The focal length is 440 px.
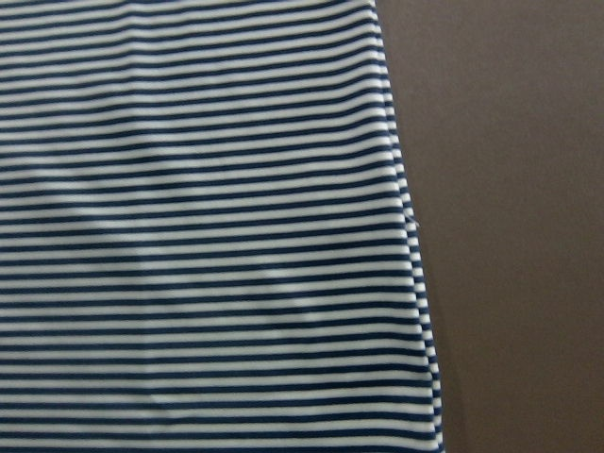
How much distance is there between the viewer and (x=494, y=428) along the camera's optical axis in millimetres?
173

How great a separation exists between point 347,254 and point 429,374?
5.8 cm

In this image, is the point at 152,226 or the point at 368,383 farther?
the point at 152,226

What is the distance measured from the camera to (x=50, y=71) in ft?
0.712

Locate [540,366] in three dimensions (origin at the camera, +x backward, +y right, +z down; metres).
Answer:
(-0.174, 0.095, 0.057)

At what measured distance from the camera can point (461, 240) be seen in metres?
0.182

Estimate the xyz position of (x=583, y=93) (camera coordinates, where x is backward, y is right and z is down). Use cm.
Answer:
(-18.4, 11.9, -5.6)

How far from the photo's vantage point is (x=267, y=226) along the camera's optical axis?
193 millimetres

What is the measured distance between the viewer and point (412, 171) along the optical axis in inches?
7.36

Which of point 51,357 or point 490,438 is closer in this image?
point 490,438

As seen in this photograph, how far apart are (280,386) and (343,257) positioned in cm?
6.1

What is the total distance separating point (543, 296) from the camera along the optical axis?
0.581ft

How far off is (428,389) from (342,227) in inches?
2.90

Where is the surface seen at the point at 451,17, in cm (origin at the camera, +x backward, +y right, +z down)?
(-19.1, 6.5, -9.1)

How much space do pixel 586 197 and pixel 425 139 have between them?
0.070 m

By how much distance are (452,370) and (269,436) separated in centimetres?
8.0

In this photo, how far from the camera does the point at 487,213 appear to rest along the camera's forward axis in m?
0.182

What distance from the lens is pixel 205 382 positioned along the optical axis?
7.43 inches

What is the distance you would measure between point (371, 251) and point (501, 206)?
5.7 cm

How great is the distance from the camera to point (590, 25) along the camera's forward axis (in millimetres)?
186
